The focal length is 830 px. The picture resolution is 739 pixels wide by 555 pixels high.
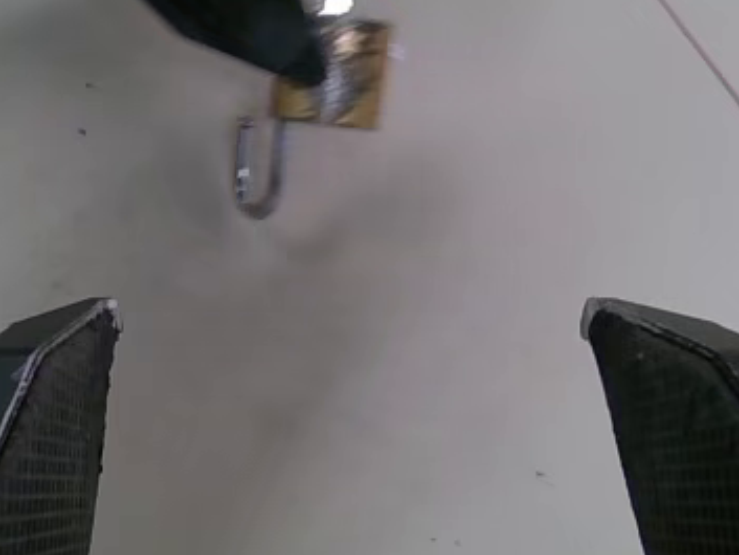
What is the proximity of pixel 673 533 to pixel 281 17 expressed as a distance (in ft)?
0.38

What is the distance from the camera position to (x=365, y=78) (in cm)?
17.9

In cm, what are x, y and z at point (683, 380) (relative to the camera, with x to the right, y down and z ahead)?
(3.0, 1.0, 8.2)

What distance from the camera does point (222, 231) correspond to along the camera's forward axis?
7.28 inches

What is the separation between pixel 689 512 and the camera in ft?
0.27

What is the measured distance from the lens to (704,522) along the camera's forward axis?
7.9 cm

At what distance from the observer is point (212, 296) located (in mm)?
179

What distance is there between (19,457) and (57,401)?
0.43 inches

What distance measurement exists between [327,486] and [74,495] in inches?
3.61

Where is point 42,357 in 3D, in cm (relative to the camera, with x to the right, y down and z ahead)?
(-3.0, 0.7, 7.4)

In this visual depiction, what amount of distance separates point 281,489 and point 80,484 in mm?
83

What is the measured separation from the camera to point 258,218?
0.620 ft

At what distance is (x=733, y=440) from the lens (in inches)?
2.91

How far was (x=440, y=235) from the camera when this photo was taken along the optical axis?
8.07 inches

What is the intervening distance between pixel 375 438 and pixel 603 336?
0.08 meters

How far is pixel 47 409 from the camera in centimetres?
7.3

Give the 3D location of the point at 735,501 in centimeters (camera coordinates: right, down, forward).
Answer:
(3.1, 1.9, 7.4)
